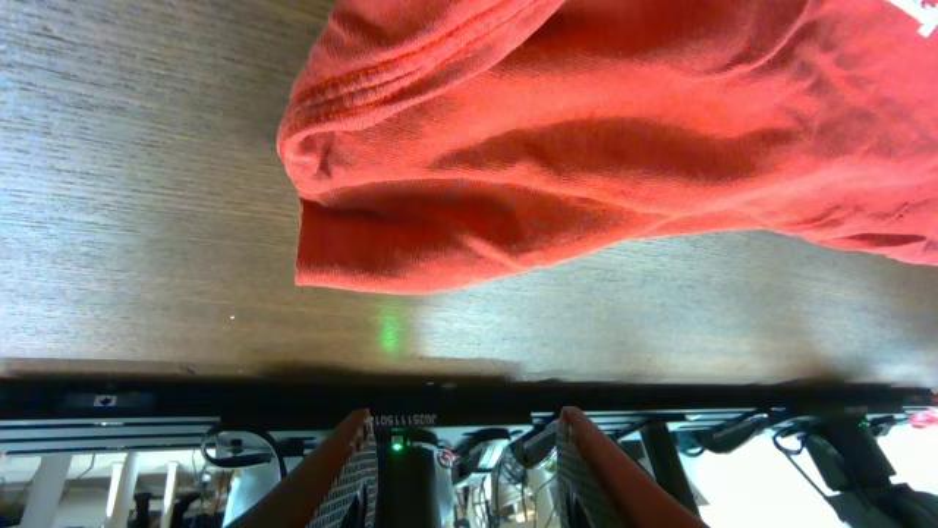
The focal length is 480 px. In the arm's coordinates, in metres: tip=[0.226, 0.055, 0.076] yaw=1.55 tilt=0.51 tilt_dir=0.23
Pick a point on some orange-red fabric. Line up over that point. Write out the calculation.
Orange-red fabric: at (516, 132)
Where the gripper would land: (433, 177)
Offset right in the picture ≈ 0.024 m
Offset up in the picture ≈ 0.010 m
Picture right, in the arm's axes = (cos(yaw), sin(yaw)) = (cos(1.55), sin(1.55)) = (0.021, 1.000)
Picture up, in the arm's axes = (-sin(yaw), cos(yaw)) = (-1.000, 0.021)
Move = offset right · picture right + offset up · picture up = 0.024 · (0.021, 1.000) + 0.010 · (-1.000, 0.021) = (-0.009, 0.024) m
Goal = tip + move = (0.226, 0.055) + (-0.009, 0.024) = (0.217, 0.079) m
Length of the move = √((-0.009)² + 0.024²) = 0.026 m
Lined up before moving (within 0.02 m)? 0.026 ≥ 0.02, so no
